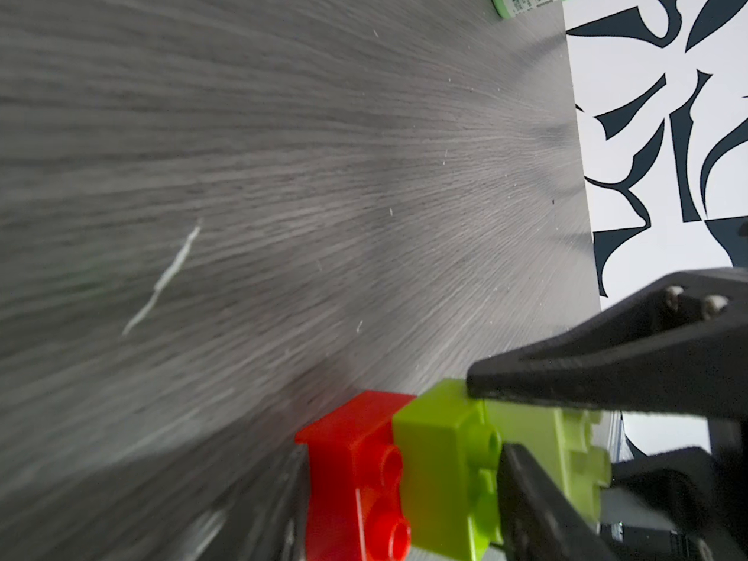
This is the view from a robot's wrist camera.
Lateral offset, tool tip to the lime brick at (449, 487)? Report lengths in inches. right by 0.5 in
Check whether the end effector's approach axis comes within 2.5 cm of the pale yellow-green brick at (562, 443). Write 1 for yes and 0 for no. 0
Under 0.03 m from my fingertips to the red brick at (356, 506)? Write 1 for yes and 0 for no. 1
